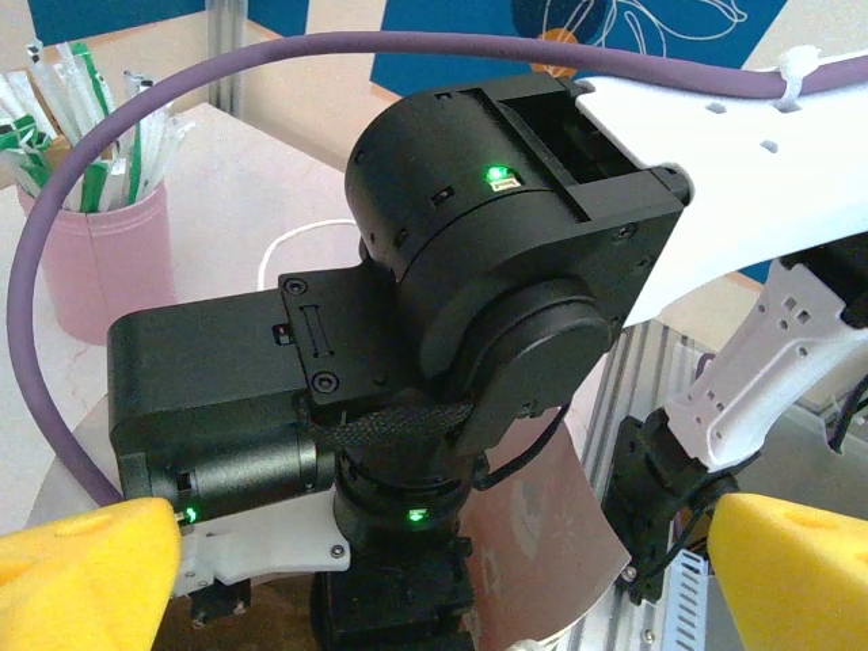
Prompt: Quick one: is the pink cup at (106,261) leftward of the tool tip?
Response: yep

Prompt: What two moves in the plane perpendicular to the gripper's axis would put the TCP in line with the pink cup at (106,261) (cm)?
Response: The gripper should go 27.1 centimetres to the left and 6.8 centimetres down.

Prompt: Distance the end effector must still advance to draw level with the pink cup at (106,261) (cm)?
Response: That'd be 33.9 centimetres.

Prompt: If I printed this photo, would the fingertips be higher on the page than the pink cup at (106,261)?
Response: Nope.

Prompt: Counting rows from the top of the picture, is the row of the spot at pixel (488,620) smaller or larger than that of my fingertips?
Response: The row number is larger for the spot at pixel (488,620).

